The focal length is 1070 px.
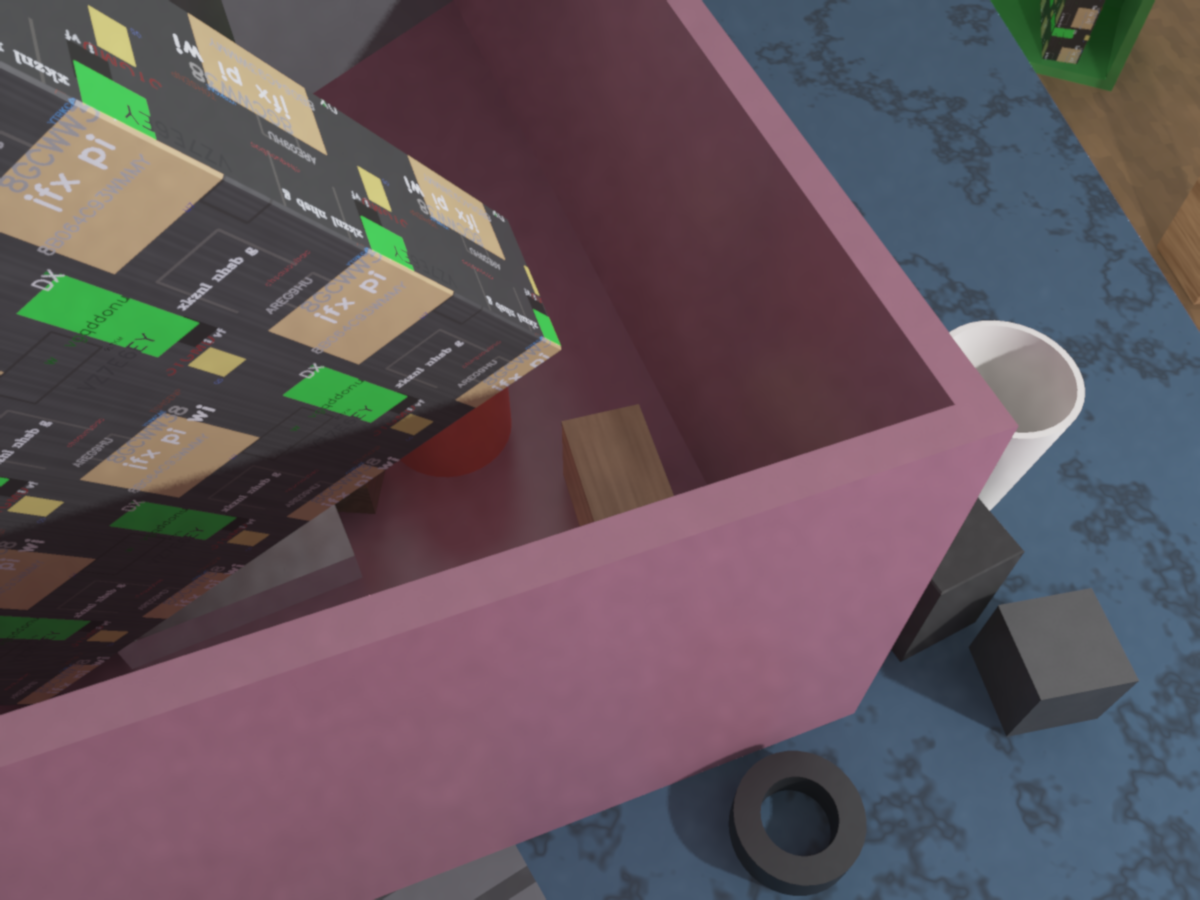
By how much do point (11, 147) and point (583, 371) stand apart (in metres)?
0.39

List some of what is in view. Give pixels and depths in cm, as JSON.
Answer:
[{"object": "block", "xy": [1051, 662], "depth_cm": 44.7}]

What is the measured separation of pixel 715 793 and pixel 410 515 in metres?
0.20

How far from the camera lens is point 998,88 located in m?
0.73

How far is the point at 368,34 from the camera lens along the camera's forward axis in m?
0.50

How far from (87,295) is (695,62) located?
240 millimetres

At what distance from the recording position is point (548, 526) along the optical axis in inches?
20.79

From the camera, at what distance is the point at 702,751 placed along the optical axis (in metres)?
0.44

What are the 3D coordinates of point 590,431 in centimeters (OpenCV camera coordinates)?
(-0.4, -0.9, 50.4)

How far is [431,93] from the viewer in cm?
71.8

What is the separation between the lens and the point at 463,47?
74.8 cm

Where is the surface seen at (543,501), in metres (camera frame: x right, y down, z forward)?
(-0.028, 0.026, 0.536)

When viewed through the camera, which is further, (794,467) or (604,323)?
(604,323)

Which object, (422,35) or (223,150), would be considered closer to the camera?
(223,150)

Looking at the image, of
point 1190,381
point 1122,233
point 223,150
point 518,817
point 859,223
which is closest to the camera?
point 223,150

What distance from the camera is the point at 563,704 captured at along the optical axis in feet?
1.11

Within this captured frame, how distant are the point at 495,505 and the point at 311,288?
257 mm

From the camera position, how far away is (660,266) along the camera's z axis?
51.1 centimetres
